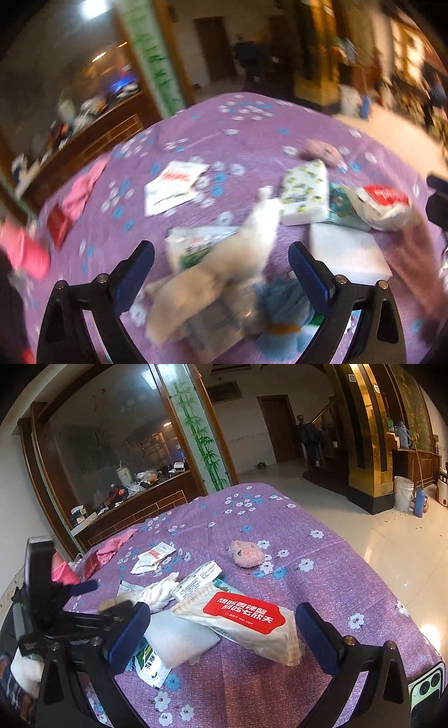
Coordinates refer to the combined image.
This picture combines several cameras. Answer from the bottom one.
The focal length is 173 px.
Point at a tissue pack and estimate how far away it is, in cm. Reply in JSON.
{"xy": [198, 579], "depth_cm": 22.1}
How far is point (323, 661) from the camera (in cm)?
6.4
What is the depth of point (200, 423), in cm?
98.1
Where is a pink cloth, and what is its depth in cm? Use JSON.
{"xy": [115, 546], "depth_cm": 51.4}
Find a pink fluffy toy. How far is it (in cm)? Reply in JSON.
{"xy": [246, 553], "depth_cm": 24.5}
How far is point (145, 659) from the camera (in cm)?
16.0
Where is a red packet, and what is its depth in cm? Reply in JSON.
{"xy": [91, 565], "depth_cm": 45.5}
